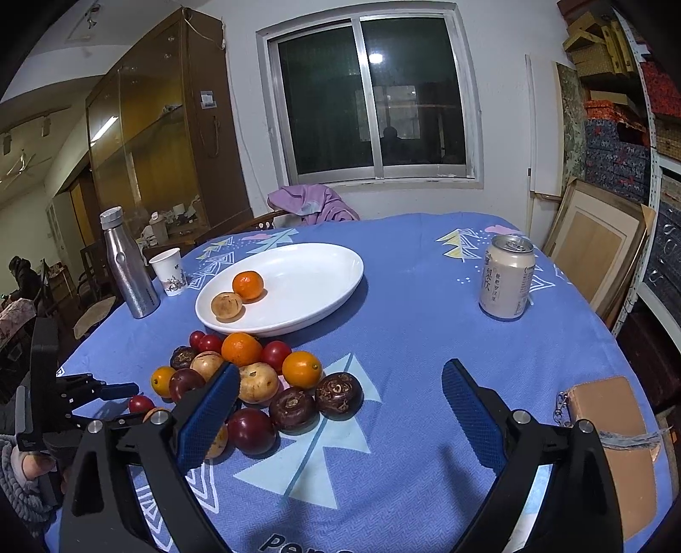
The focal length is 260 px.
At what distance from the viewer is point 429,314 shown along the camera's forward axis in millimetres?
311

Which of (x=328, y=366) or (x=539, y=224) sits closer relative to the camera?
(x=328, y=366)

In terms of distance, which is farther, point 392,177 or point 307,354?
point 392,177

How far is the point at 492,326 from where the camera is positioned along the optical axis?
0.272 m

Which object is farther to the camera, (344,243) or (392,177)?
(392,177)

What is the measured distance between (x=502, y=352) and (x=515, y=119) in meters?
1.390

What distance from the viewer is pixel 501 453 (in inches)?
2.23

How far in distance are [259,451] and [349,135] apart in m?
1.571

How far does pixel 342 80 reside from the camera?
1160 mm

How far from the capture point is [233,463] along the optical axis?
0.562 feet

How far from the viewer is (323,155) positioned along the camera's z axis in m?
1.457

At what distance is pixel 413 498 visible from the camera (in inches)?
5.27

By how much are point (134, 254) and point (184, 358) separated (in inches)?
10.77

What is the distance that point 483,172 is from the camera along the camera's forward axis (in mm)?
1155

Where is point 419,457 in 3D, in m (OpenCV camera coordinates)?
(0.058, 0.126, 0.163)

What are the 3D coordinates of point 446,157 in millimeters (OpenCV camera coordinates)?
(596, -757, 1276)

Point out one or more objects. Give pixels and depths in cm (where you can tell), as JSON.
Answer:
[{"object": "wooden cabinet", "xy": [162, 141], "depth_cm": 101.6}, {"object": "tan wallet", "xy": [608, 406]}, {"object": "drink can", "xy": [505, 277], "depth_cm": 25.0}, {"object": "dark window", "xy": [370, 98]}]

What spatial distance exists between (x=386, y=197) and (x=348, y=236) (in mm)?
922
